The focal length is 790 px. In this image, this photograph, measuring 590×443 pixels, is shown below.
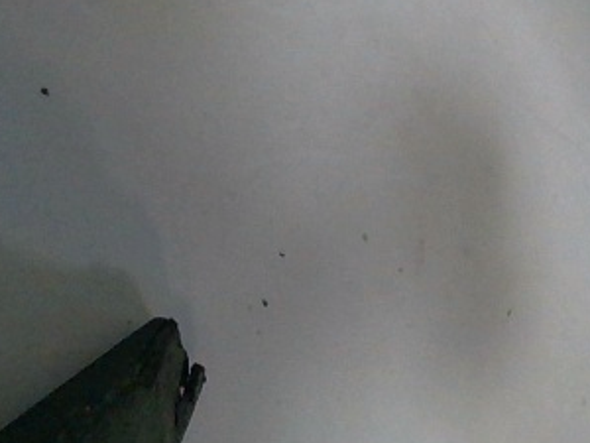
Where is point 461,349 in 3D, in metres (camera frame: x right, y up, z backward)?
(0.033, -0.025, -0.154)

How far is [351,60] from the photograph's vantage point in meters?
0.13

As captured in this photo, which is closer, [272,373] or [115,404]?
[115,404]

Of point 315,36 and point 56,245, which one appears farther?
point 315,36

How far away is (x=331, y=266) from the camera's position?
128 millimetres

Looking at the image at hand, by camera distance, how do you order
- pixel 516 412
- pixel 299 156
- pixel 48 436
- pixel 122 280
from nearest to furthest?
pixel 48 436 → pixel 122 280 → pixel 299 156 → pixel 516 412

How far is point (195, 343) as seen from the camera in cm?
11.0

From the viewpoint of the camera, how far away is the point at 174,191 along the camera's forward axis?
0.11 metres

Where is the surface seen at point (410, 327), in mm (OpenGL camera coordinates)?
(21, -19, -142)

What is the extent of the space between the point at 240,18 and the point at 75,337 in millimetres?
49

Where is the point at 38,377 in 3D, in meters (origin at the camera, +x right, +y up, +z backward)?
(-0.029, -0.018, -0.096)

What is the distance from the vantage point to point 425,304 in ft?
0.48

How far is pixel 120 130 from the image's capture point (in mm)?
103

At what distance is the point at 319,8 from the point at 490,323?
75 millimetres

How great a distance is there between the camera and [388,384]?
13.8 centimetres

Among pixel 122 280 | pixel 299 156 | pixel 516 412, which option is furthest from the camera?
pixel 516 412

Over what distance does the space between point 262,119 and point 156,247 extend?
1.01 inches

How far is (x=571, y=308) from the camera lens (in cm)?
18.6

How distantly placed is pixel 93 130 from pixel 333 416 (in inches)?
2.35

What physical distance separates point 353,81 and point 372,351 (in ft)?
0.15

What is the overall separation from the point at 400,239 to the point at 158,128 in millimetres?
52

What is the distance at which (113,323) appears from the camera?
101mm

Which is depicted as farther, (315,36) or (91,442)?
(315,36)
